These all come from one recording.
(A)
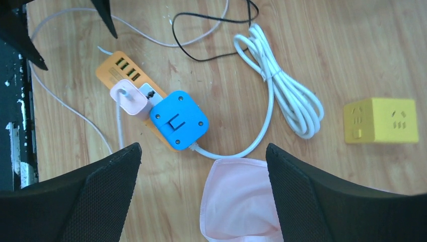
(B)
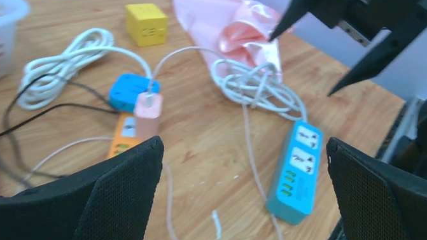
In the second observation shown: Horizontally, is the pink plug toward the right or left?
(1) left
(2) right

1

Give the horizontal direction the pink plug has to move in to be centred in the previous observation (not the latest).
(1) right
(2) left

1

